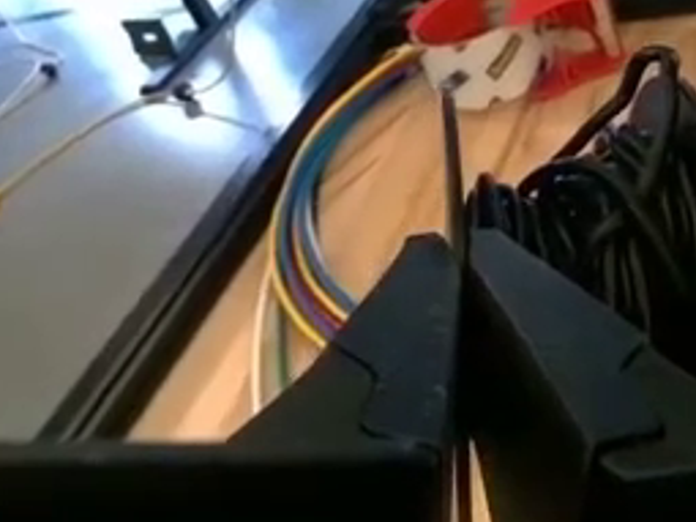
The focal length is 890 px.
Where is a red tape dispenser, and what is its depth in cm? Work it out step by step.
Location: (511, 34)
Edge pixels: (422, 60), (610, 13)
Apparent span = sqrt((610 - 422)^2 + (60 - 13)^2) = 194 px
Actual span: about 12.2 cm
Distance = focal length * actual span / apparent span = 890 * 12.2 / 194 = 56.0 cm
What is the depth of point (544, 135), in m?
0.540
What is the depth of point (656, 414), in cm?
6.3
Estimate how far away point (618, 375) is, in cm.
6.8
